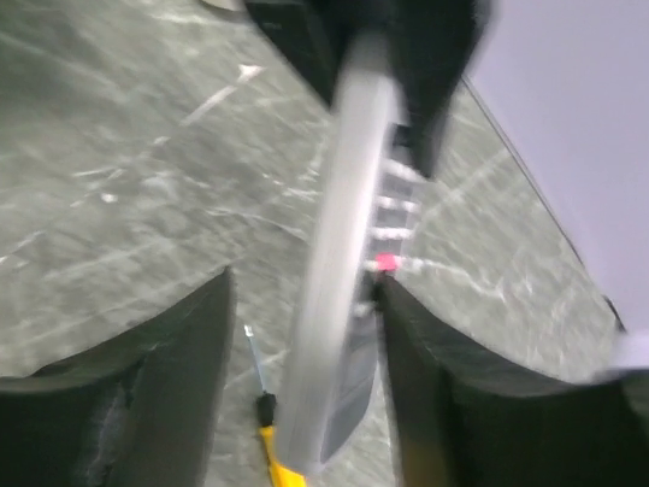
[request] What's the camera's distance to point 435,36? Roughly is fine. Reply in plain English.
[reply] About 11 cm.
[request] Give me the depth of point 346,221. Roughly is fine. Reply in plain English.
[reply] Roughly 13 cm from the viewpoint.
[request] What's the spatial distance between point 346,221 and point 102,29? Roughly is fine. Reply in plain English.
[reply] Somewhere around 28 cm.
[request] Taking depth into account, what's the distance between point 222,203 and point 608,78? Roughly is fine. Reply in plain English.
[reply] Straight line: 48 cm.
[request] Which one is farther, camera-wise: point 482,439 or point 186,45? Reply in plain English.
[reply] Point 186,45, it's more distant.
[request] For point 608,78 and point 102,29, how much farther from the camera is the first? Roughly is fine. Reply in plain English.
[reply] Looks like 23 cm.
